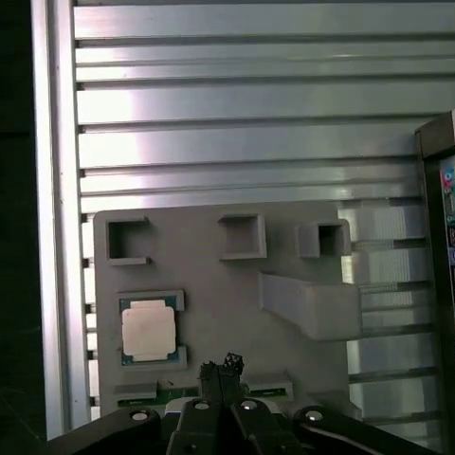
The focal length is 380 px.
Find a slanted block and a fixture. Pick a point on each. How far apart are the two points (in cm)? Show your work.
Slanted block: at (309, 303), depth ≈ 19.4 cm
Fixture: at (216, 275), depth ≈ 32.9 cm
Difference in the image plane ≈ 4.0 cm
Depth difference = 32.9 − 19.4 = 13.5 cm
Distance = √(difference in the image plane² + depth difference²) = √(4.0² + 13.5²) = 14.1 cm
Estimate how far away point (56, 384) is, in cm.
32.2
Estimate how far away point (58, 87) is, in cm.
33.8
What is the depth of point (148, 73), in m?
0.34
